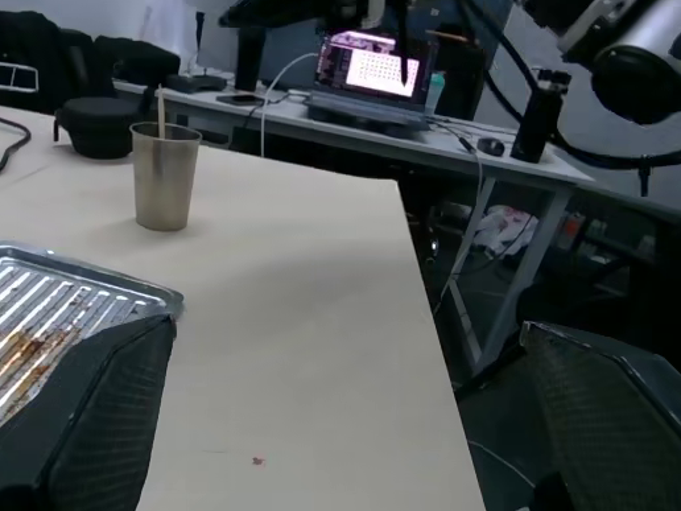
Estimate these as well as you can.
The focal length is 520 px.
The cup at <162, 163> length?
Probably 10.1 centimeters.
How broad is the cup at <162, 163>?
5.1 centimeters, roughly.
